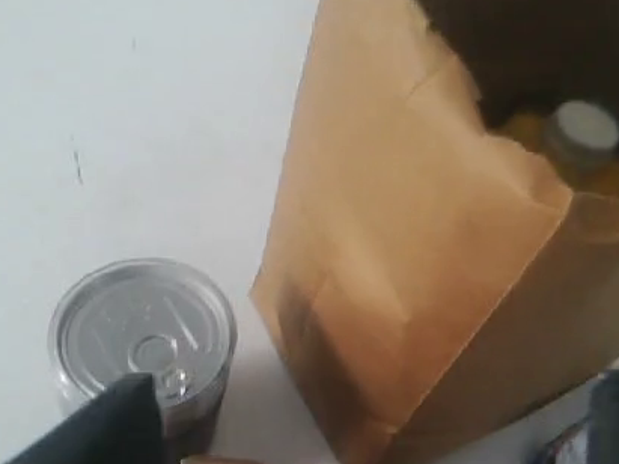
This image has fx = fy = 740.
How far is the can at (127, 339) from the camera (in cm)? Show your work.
True size ≈ 7.6 cm
Edge pixels: (54, 310), (228, 381)
Size in the image = √((228 − 54)² + (381 − 310)²) = 188 px
Distance = focal length × true size / size in the image = 740 × 7.6 / 188 = 29.9 cm
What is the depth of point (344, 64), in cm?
28.4
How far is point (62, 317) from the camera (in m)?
0.303
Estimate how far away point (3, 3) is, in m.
0.583
